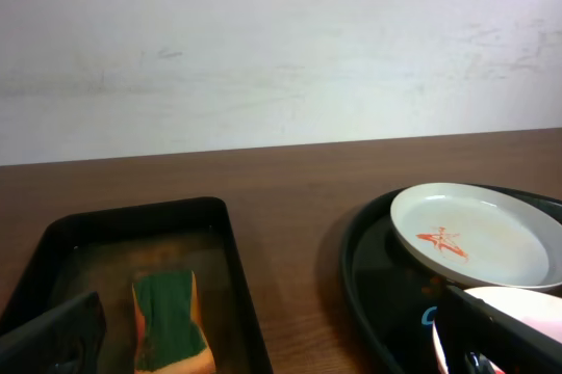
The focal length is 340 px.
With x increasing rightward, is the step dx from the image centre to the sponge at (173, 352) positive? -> no
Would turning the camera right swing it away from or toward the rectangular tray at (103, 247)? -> away from
